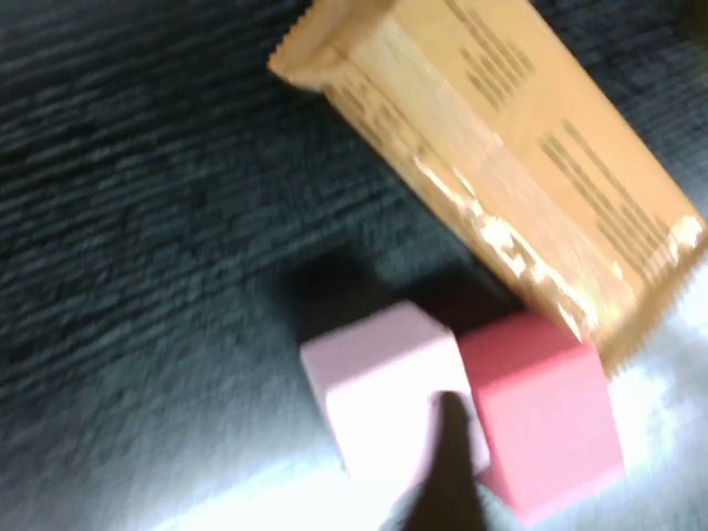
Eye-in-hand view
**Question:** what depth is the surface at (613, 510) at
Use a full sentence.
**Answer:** The camera is separated from the surface at (613, 510) by 238 millimeters.

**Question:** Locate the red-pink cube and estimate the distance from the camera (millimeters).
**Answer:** (541, 409), 179 millimeters

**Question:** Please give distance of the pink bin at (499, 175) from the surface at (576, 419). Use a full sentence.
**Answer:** I don't see any pink bin in this image.

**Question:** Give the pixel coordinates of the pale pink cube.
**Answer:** (383, 386)

